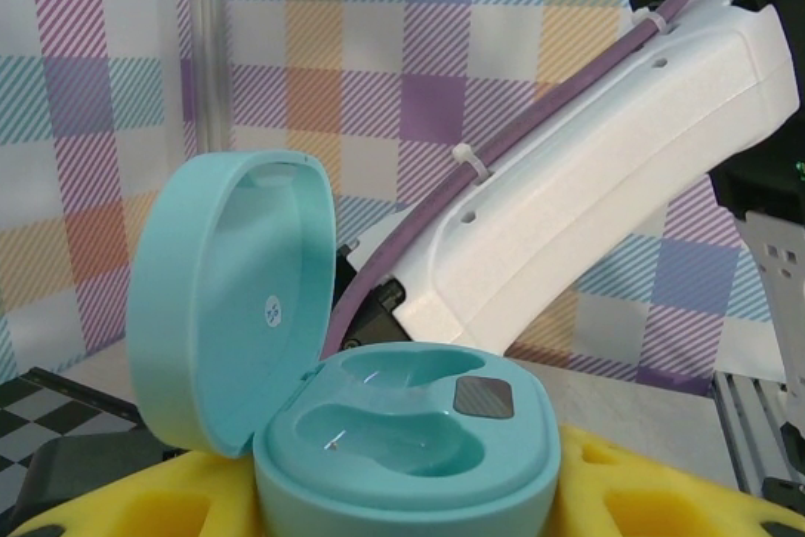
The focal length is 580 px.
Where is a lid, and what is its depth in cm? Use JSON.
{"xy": [230, 298], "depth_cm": 7.6}
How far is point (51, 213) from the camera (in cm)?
65.6
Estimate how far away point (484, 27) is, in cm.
72.0
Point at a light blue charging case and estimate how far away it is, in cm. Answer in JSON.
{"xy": [407, 457], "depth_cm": 7.2}
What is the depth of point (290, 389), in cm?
8.5
